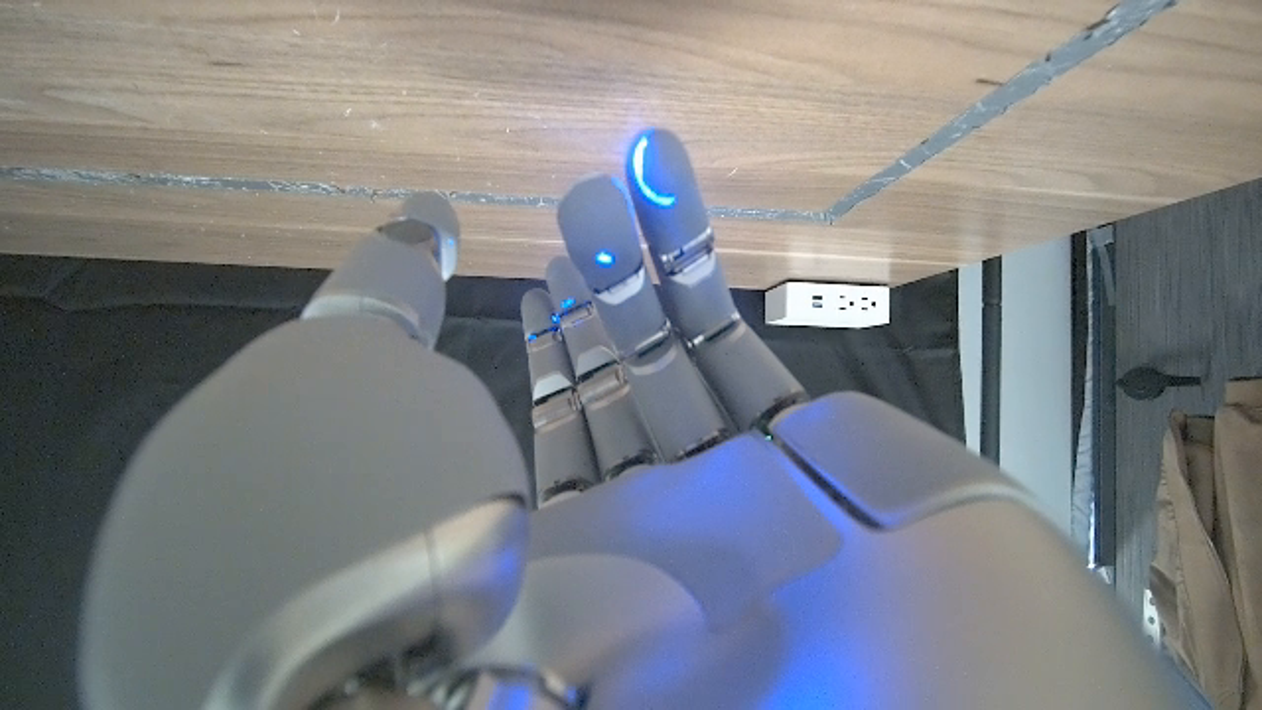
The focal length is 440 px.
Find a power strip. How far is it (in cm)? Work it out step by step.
Location: (809, 304)
Edges: (765, 302), (887, 308)
Size in the image = √((887 − 765)² + (308 − 302)²) = 122 px
True size ≈ 15.1 cm
Depth = focal length × true size / size in the image = 440 × 15.1 / 122 = 54.5 cm
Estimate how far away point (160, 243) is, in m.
0.481
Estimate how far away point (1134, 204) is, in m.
0.311
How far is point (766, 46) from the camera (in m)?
0.178
